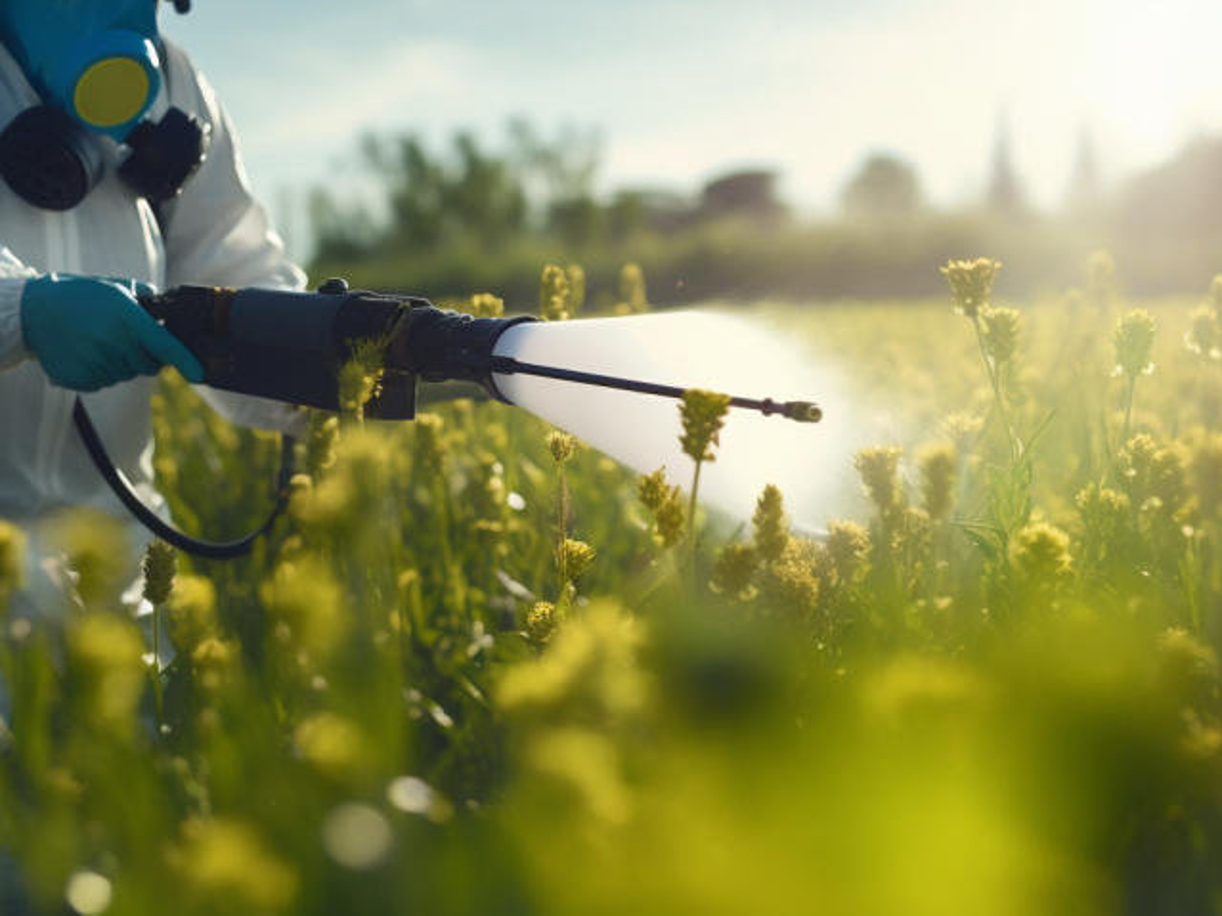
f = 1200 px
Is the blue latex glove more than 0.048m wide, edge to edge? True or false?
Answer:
True
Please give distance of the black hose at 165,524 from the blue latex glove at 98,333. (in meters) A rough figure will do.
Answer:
0.33m
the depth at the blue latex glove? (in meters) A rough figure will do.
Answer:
1.16m
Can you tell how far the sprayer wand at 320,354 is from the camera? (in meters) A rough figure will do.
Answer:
1.12m
